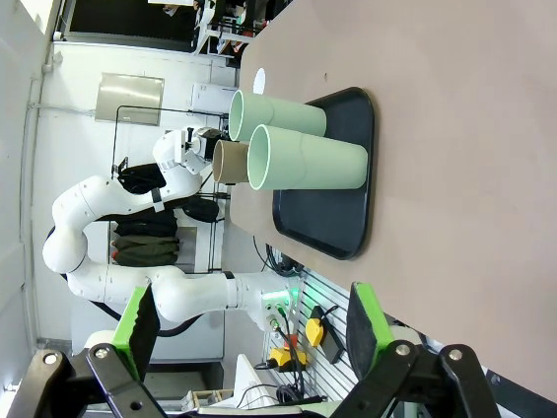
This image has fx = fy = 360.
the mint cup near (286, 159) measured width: 72 mm
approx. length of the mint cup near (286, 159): 172 mm
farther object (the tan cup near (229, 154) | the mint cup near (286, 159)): the tan cup
